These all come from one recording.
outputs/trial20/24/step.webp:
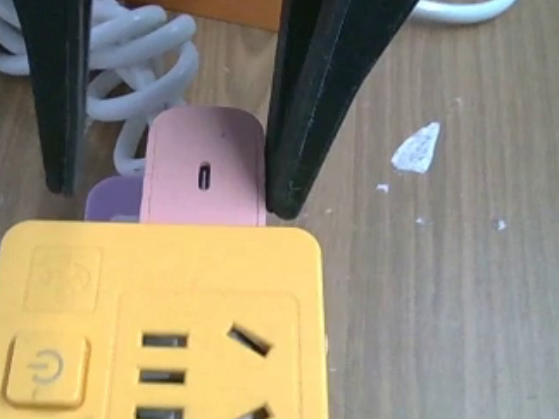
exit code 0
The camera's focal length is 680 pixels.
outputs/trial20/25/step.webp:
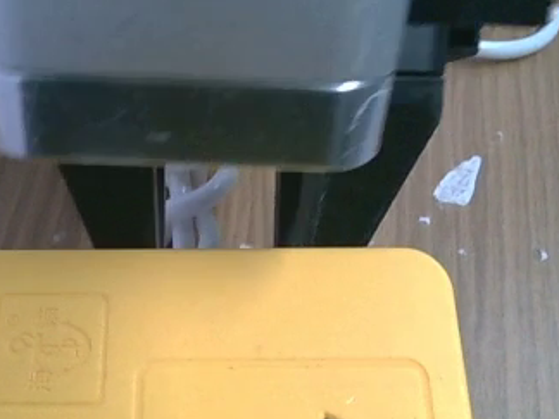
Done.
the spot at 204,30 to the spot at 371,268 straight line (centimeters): 3.3
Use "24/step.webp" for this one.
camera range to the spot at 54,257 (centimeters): 11.7
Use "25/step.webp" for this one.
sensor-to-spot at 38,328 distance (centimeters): 7.2
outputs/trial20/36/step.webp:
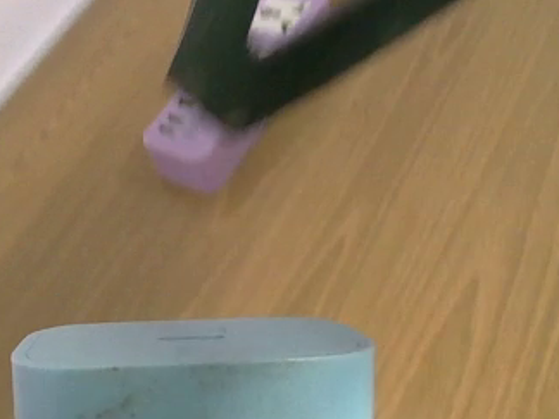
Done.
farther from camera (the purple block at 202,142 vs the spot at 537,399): purple block at 202,142
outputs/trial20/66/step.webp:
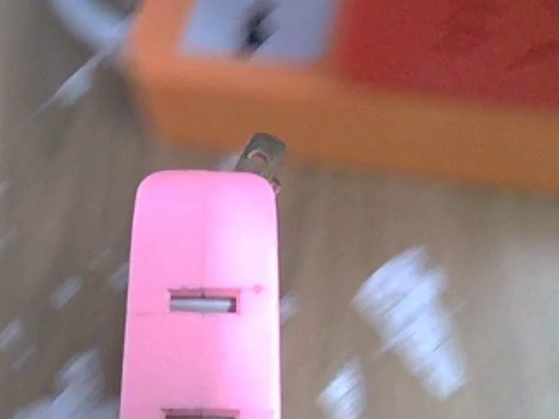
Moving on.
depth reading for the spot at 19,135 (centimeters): 19.3
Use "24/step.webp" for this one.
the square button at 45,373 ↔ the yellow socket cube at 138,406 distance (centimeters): 1.6
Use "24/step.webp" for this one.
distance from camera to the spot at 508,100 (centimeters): 28.1
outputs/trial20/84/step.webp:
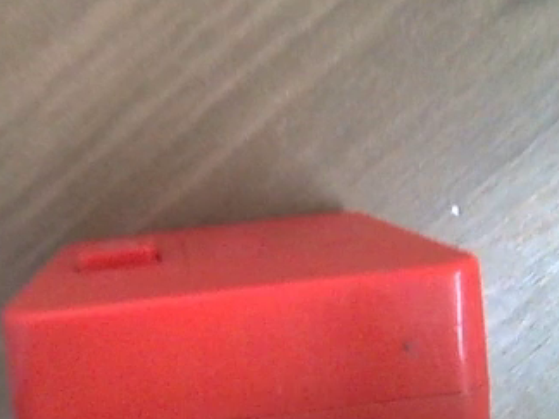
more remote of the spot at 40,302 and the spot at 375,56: spot at 375,56
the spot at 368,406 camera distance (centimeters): 8.1
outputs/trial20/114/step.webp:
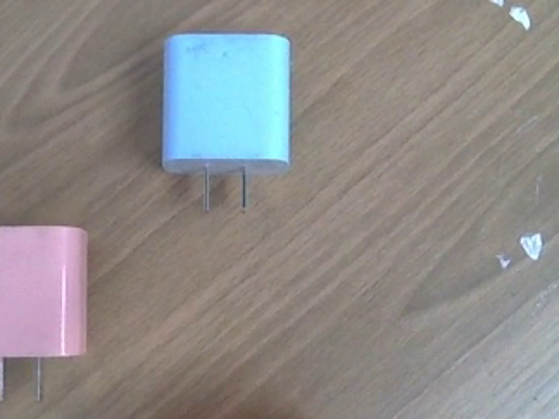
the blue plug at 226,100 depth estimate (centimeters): 21.9
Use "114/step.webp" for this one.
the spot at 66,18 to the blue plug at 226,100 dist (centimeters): 7.7
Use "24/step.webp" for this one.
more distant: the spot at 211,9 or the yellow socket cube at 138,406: spot at 211,9
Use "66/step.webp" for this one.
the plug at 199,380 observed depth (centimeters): 7.9
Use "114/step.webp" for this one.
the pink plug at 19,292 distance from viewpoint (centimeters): 20.4
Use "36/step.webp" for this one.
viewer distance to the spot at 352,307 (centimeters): 34.8
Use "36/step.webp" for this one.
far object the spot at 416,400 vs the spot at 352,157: spot at 352,157
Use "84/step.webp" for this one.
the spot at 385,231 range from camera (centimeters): 10.9
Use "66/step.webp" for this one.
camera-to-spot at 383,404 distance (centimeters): 15.3
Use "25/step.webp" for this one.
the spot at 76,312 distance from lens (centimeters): 7.3
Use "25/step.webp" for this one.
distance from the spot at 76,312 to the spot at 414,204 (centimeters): 20.5
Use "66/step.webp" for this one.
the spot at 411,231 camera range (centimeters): 17.2
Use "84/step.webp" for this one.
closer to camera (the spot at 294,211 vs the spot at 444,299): spot at 444,299
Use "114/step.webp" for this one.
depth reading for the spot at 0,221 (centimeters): 23.3
